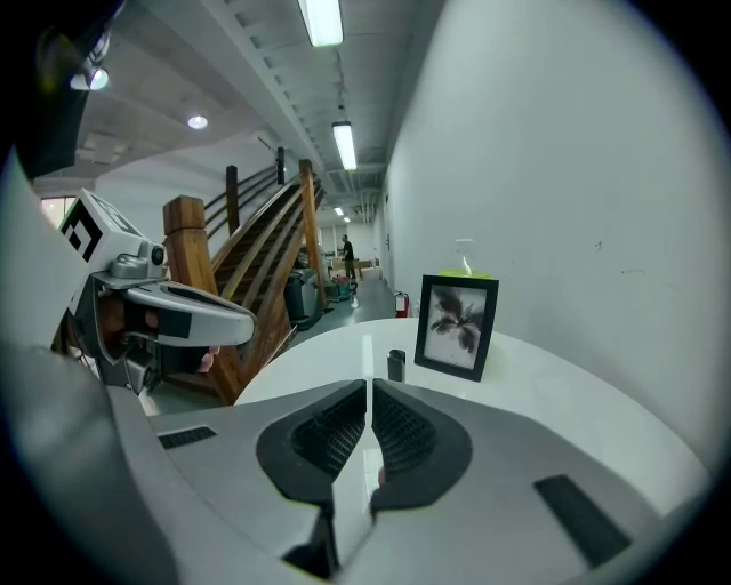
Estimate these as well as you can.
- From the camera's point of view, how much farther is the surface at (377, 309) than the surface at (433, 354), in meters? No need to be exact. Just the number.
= 2.46
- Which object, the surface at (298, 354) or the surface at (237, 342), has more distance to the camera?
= surface at (298, 354)
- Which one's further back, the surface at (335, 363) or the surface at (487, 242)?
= surface at (487, 242)
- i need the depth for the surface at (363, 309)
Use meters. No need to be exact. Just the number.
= 2.79
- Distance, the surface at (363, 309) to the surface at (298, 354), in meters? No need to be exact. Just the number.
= 2.44
